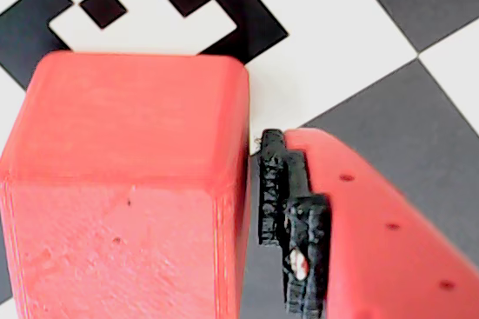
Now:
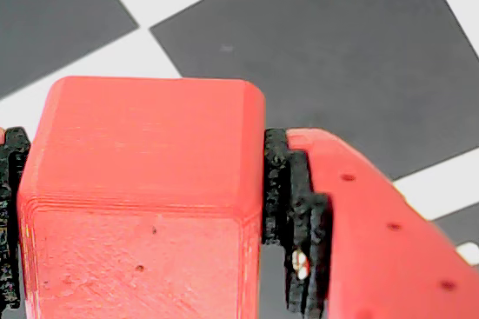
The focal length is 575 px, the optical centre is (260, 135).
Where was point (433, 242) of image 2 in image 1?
on the gripper
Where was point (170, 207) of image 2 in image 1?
moved
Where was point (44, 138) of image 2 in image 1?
moved
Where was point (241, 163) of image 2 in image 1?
moved
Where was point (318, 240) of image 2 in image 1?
on the gripper
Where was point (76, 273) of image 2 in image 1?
moved
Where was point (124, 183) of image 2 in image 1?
moved
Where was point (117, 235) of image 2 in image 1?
moved
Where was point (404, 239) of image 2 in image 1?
on the gripper
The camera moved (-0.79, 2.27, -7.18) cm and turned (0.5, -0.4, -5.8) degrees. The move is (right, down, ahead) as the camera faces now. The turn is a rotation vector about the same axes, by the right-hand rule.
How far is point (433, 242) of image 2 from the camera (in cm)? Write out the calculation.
In image 1: it moves with the camera, so can't triangulate
Estimated depth: about 8.9 cm
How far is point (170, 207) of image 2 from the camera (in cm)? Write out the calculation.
In image 1: it moved, so can't triangulate
Estimated depth: about 10.4 cm
